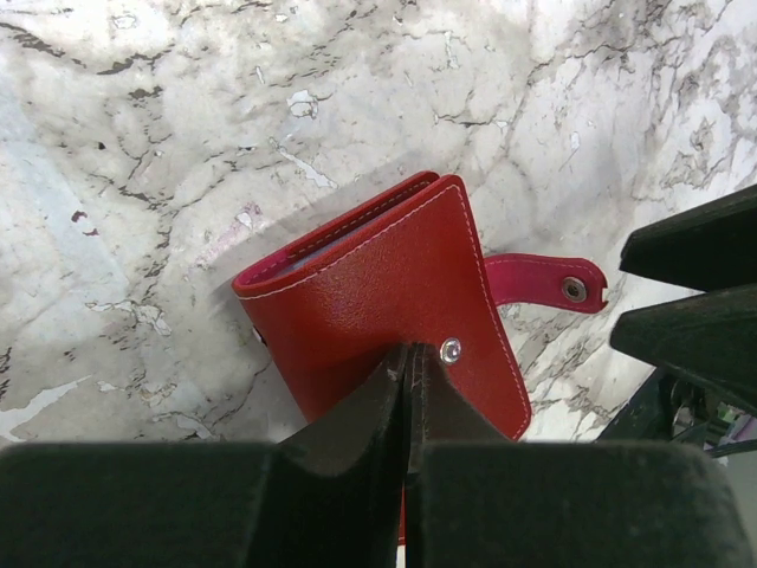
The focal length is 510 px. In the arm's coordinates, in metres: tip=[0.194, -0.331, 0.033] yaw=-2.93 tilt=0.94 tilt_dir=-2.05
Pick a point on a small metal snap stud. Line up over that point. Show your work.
Small metal snap stud: at (453, 352)
Where the gripper would land: (364, 336)
Error right in the image ≈ 0.021 m
Error up in the image ≈ -0.004 m
Image right, in the arm's axes = (cos(yaw), sin(yaw)) = (cos(-2.93), sin(-2.93)) = (-0.978, -0.210)
Image up, in the arm's axes = (-sin(yaw), cos(yaw)) = (0.210, -0.978)
Move = error right × image right + error up × image up = 0.021 × (-0.978, -0.210) + (-0.004) × (0.210, -0.978) = (-0.021, 0.000) m
Target = tip + move = (0.194, -0.331) + (-0.021, 0.000) = (0.173, -0.331) m
Distance to move = √((-0.021)² + 0.000²) = 0.021 m
Lined up before moving (within 0.02 m)? 0.021 ≥ 0.02, so no
